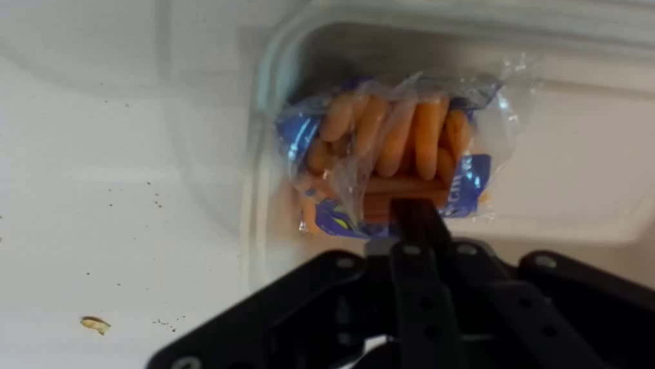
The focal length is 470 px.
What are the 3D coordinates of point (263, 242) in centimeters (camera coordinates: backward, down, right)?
(-21.0, 2.6, -2.8)

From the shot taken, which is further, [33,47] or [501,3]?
[33,47]

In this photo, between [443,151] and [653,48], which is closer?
[653,48]

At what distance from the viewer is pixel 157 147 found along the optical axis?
215 mm

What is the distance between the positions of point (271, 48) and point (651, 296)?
11.6 centimetres

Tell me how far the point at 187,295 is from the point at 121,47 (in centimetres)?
16.1

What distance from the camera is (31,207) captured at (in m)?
0.236

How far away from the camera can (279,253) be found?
0.223m

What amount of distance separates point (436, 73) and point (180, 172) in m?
0.126

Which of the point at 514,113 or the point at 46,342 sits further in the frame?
the point at 46,342

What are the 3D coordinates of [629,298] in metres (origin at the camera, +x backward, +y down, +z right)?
(-0.107, 0.026, 0.068)

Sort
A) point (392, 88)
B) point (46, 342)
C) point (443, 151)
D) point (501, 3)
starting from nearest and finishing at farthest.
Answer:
1. point (501, 3)
2. point (392, 88)
3. point (443, 151)
4. point (46, 342)

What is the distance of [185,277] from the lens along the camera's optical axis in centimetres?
27.7

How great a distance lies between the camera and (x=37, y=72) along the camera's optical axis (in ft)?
0.619

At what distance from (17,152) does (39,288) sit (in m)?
0.103

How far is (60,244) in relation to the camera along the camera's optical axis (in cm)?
25.3

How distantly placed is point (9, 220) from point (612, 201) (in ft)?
1.023

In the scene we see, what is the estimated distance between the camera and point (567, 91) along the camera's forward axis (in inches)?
8.05

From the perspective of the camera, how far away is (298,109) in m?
0.162

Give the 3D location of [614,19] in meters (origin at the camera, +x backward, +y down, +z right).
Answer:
(-0.143, -0.050, 0.086)

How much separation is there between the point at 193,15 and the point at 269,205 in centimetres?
7.9

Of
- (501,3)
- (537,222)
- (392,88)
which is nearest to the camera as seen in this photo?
(501,3)

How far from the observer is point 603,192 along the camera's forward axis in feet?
0.802
